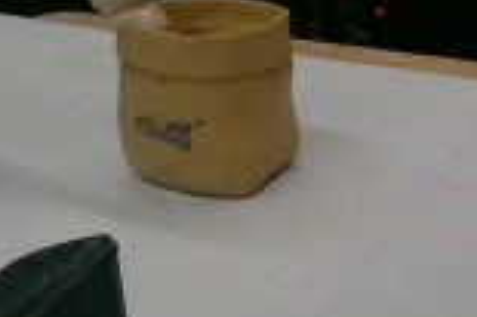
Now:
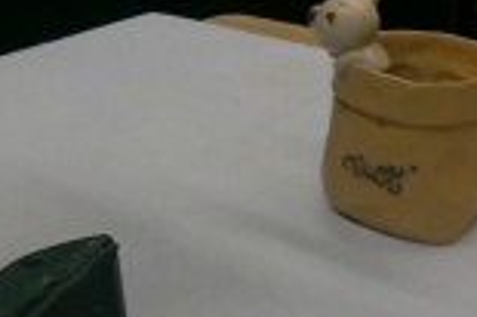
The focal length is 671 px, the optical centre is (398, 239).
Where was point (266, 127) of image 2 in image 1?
[77, 108]
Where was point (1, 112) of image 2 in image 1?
out of view
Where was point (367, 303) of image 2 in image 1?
[159, 252]
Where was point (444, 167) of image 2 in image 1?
[229, 119]
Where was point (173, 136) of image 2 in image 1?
out of view
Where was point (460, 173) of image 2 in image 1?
[246, 125]
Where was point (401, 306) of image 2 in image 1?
[192, 252]
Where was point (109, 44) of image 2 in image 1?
out of view
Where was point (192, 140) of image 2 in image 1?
out of view
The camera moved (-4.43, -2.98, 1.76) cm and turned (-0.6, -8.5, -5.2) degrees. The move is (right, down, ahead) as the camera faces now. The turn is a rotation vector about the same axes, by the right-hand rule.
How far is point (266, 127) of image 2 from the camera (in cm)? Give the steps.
Same point in image 1: (77, 108)
Lens distortion: small
With the camera's turn undone = (77, 108) rotated by (0.6, 8.5, 5.2) degrees = (204, 85)
Disparity in x = 204 - 266 = -62 px
Pixels from centre = 204 - 398 = -194 px
Depth = (focal length * move right - pixels from centre * move ahead) / disparity = (671 * (-4.43) - (-194) * 1.76) / (-62) = (-2972.53 - (-341.44)) / (-62) = -2631.09 / (-62) = 42.4 cm
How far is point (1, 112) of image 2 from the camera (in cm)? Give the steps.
Same point in image 1: out of view, so can't triangulate
Depth ≈ 43.2 cm
